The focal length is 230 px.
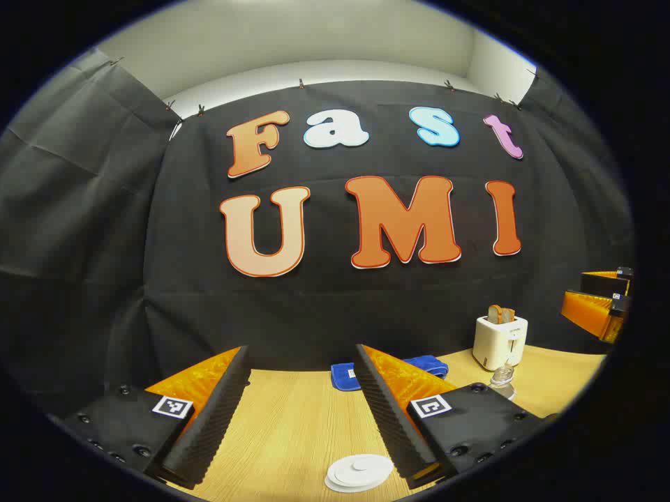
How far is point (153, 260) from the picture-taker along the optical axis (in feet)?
1.963

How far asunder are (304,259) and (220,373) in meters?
0.596

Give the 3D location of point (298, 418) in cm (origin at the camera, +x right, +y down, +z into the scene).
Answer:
(-6.2, 43.4, 36.8)

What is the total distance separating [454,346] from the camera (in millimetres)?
645

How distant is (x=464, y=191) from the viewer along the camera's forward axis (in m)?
0.640

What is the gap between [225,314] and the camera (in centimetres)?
67.5

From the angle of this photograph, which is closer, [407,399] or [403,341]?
[407,399]

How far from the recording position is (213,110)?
79.7 cm

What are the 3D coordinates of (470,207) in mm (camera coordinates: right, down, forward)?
(448, -160, 624)

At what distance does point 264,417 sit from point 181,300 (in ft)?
1.758

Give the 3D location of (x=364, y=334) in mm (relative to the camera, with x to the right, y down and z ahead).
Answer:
(102, 298, 662)

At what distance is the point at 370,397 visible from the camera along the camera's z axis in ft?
0.328

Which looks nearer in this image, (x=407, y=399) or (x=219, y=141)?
(x=407, y=399)

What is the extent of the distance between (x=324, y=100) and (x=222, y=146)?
0.504 meters

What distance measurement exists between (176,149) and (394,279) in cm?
108.7

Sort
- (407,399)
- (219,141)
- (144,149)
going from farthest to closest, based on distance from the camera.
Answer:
(219,141) → (144,149) → (407,399)

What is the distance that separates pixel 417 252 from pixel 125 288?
0.943 meters

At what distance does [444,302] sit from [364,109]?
2.898 ft

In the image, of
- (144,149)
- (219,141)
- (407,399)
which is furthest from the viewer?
(219,141)

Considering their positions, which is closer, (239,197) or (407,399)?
(407,399)

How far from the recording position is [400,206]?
67.0cm

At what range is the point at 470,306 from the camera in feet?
2.039

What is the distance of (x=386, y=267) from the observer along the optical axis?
662 millimetres
